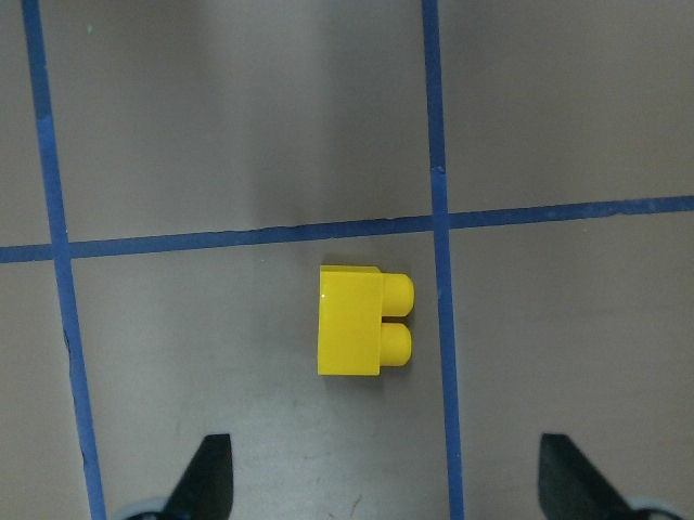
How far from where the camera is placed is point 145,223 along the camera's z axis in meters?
0.314

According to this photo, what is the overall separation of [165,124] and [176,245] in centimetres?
7.5

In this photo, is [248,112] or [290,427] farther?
[290,427]

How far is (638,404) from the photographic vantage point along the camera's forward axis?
34.9 centimetres

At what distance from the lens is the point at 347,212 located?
1.056 ft

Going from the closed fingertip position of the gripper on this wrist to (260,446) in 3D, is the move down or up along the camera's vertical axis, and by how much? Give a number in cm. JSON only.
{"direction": "down", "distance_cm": 6.6}

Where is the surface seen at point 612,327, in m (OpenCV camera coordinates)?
(0.178, 0.045, 0.342)

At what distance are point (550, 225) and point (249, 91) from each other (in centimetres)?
21.1

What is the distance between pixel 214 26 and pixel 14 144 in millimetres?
140

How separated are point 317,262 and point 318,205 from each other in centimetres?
3.7

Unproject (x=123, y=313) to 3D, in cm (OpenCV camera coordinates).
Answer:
(-14.4, 3.3, 32.0)

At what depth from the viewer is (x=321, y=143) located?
31.6cm

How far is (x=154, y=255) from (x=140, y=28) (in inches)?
5.38

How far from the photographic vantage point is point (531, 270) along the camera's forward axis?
0.334 m

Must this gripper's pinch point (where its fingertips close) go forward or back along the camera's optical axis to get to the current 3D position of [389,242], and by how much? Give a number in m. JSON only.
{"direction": "forward", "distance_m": 0.165}

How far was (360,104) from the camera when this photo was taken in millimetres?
314

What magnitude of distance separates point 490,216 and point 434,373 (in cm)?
11.1

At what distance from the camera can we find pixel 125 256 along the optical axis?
31.6 centimetres

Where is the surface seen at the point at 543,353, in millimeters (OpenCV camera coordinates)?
(131, 62, 341)

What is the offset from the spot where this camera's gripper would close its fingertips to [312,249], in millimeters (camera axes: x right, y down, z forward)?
(-36, -65, 163)

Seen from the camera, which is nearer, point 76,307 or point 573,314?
point 76,307

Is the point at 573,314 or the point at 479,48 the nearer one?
the point at 479,48

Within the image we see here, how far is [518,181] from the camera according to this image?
0.326 metres

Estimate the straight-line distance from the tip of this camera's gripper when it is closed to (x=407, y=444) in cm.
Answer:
19.6

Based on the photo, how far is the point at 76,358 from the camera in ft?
1.055
